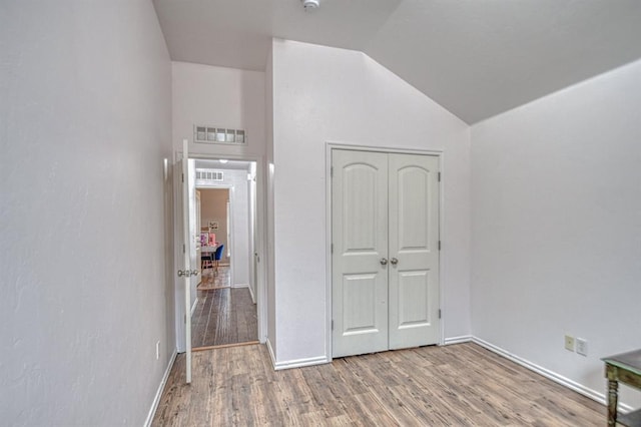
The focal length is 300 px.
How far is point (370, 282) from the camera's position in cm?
318

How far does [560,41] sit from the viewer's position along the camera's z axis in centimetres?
221

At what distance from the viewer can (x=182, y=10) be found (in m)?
2.45

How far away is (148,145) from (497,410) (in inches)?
128

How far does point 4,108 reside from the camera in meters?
0.77

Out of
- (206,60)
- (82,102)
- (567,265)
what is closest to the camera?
(82,102)

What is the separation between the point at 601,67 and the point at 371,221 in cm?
217

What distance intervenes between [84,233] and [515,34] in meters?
3.04

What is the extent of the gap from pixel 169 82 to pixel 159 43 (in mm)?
512

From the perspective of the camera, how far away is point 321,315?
3.00m

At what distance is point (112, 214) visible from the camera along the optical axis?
5.01 ft

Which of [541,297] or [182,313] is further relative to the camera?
[182,313]

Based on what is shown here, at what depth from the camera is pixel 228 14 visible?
8.21 feet

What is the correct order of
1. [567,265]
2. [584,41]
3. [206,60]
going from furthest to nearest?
[206,60] > [567,265] > [584,41]

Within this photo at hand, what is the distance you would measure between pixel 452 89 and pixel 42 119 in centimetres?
330

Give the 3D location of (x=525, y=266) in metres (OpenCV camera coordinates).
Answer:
(1.97, 0.51, 2.89)

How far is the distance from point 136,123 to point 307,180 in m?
1.50

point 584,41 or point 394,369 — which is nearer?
point 584,41

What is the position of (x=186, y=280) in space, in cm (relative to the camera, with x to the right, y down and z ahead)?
(-116, 58, 261)

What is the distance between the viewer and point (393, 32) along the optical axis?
2.74 metres

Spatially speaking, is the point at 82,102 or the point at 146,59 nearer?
the point at 82,102

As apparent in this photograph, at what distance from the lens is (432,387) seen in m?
2.55

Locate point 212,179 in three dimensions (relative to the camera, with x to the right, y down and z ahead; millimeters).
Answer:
(-2279, -710, 6359)
